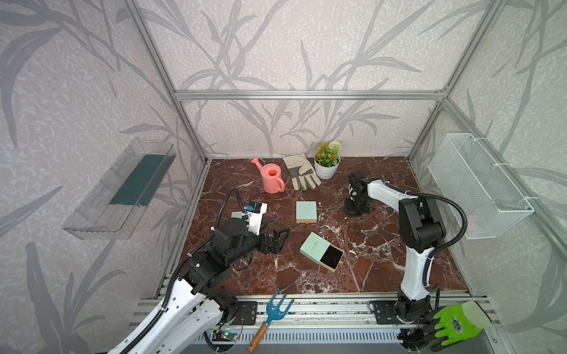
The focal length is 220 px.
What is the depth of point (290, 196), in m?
1.072
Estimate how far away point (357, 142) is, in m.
1.208
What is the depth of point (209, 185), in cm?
111.9
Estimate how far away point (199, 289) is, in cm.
46.1
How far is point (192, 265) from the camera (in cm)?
49.1
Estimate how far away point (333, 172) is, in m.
1.086
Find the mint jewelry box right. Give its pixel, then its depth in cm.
(306, 212), 97.6 cm
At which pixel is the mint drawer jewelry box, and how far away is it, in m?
(328, 256), 0.841 m
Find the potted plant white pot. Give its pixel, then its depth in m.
(327, 158), 1.023 m
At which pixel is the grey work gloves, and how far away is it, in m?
(304, 178), 1.132 m
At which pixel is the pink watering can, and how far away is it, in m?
(273, 183), 1.023 m
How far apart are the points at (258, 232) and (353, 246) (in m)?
0.479
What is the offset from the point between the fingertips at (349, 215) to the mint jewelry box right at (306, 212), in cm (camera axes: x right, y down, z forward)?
-19.9, -1.9, -1.6
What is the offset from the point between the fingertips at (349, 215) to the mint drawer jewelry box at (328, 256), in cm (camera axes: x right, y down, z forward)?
-11.7, 13.1, -15.2
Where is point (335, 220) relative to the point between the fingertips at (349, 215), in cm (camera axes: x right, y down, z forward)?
-6.6, 2.0, -0.6
